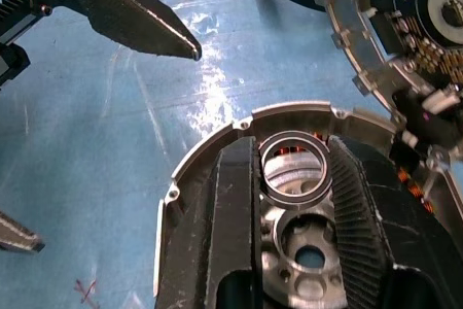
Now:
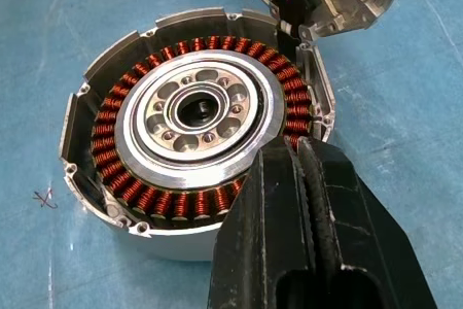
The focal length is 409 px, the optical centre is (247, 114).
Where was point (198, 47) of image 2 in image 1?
[291, 157]
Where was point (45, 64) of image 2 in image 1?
[107, 116]
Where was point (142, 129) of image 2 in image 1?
hidden
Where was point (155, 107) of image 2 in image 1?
hidden
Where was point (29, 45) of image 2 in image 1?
[92, 88]
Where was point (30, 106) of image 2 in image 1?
[84, 166]
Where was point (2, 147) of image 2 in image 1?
[48, 212]
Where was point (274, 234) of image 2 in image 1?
on the gripper
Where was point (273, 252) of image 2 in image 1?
on the gripper
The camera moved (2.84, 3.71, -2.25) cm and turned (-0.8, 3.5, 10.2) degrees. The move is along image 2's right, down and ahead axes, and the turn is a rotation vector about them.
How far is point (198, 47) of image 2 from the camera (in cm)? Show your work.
Match in image 1: (291, 157)
Lens distortion: small
With the camera's turn undone = (291, 157) rotated by (0.8, -3.5, -10.2) degrees = (272, 145)
Shift in y = 145 - 47 = 98 px
Pixels from centre = 145 - 114 = 31 px
Depth = (focal length * move down - pixels from centre * move ahead) / shift = (409 * 3.71 - 31 * (-2.25)) / 98 = (1517.39 - (-69.75)) / 98 = 1587.14 / 98 = 16.2 cm
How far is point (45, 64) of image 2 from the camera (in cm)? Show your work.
Match in image 1: (107, 116)
Lens distortion: small
With the camera's turn undone = (107, 116) rotated by (0.8, -3.5, -10.2) degrees = (81, 138)
Shift in y = 138 - 64 = 74 px
Pixels from centre = 138 - 114 = 24 px
Depth = (focal length * move down - pixels from centre * move ahead) / shift = (409 * 3.71 - 24 * (-2.25)) / 74 = (1517.39 - (-54)) / 74 = 1571.39 / 74 = 21.2 cm
